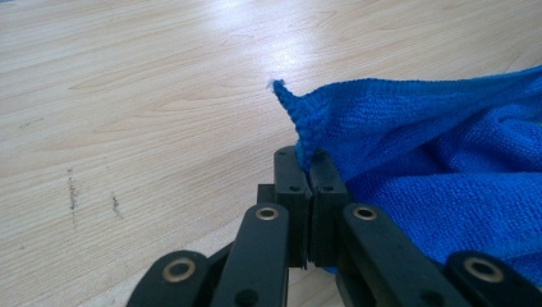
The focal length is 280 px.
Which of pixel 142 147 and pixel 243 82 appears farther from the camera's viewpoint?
pixel 243 82

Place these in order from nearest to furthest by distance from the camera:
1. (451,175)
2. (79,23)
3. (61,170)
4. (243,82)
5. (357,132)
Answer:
(357,132) → (451,175) → (61,170) → (243,82) → (79,23)

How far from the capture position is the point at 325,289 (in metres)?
0.129

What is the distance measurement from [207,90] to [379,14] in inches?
7.97

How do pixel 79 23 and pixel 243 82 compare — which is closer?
pixel 243 82

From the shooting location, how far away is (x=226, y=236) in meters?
0.144

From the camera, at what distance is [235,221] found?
0.487 feet

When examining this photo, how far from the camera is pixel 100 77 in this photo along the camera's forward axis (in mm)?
219

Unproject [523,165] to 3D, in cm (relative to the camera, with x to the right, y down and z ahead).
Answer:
(15.0, 0.7, 16.4)

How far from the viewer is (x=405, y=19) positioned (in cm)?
28.3

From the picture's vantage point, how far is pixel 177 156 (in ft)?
0.569

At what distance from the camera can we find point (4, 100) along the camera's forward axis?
0.661ft

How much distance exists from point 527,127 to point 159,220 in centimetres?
23.1

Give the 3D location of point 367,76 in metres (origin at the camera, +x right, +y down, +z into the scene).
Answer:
(0.079, -0.063, 0.226)

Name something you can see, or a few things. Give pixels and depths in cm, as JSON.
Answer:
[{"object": "cloth", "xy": [433, 166], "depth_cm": 17.4}]

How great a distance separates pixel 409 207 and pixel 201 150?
0.123 metres

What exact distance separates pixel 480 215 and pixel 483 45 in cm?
21.2

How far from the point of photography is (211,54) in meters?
0.240
